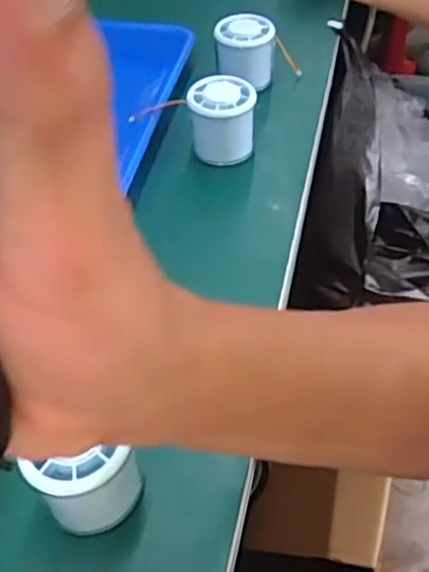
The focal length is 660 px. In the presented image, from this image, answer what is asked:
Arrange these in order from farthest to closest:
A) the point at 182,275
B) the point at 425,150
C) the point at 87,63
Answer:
the point at 425,150, the point at 182,275, the point at 87,63

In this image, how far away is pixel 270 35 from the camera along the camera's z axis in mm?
588

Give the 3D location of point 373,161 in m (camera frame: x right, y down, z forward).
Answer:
(0.167, -0.131, 0.682)

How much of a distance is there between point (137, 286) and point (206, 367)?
0.05 m

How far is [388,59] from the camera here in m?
1.90

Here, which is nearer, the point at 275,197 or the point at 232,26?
the point at 275,197

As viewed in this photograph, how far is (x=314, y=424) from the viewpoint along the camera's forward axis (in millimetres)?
237

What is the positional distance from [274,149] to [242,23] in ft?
0.42

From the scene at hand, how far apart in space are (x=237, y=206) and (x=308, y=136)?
0.301ft

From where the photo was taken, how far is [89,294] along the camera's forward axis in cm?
13.0

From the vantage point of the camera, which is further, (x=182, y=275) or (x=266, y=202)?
(x=182, y=275)

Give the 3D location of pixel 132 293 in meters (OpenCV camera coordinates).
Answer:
(-0.017, 0.001, 0.141)

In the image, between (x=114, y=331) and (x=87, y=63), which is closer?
(x=87, y=63)

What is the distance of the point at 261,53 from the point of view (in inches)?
23.38

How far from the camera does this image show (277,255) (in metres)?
0.62

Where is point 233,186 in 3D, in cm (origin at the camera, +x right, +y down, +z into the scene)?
(1.7, -8.8, 57.6)

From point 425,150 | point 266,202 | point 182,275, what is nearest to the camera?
point 266,202

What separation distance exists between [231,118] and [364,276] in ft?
0.89

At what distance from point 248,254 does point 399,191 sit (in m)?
0.31

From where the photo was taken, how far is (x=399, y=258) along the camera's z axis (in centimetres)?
75.3

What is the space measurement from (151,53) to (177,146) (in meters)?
0.16

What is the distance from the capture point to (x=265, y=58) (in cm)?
59.9

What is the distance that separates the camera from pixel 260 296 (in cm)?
65.1
